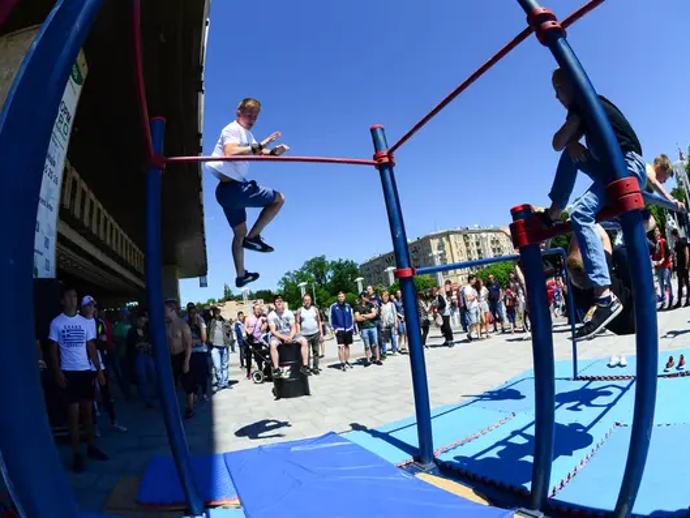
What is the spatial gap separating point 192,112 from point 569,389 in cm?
814

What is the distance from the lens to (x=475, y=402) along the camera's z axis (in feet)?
15.3

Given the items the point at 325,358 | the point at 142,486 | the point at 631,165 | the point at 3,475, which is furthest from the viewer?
the point at 325,358

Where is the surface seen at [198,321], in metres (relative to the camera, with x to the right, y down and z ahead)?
(-2.41, 1.03, 6.78)

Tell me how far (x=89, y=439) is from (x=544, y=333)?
3859 mm

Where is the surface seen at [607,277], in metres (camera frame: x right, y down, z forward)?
(1.49, 0.10, 2.41)

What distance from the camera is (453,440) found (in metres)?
3.47

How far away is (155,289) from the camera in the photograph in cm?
254

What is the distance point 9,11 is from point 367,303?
947cm

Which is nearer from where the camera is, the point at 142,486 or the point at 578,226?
the point at 578,226

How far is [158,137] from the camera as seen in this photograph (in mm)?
2715

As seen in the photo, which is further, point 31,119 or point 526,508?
point 526,508

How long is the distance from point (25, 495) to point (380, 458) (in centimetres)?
270

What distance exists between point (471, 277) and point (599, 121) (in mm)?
10502

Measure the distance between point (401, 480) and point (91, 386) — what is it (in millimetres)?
2636

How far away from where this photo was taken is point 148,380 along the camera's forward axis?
286 inches

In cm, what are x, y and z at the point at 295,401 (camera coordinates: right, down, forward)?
(-77, 218, 636)

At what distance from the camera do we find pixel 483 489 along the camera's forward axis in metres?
2.60

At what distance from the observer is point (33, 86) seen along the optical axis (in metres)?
0.80

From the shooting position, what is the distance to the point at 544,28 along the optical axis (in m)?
1.82

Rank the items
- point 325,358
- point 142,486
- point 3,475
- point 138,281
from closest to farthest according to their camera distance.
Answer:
point 3,475, point 142,486, point 325,358, point 138,281

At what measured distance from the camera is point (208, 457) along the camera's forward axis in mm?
3602

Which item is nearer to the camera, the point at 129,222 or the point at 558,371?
the point at 558,371
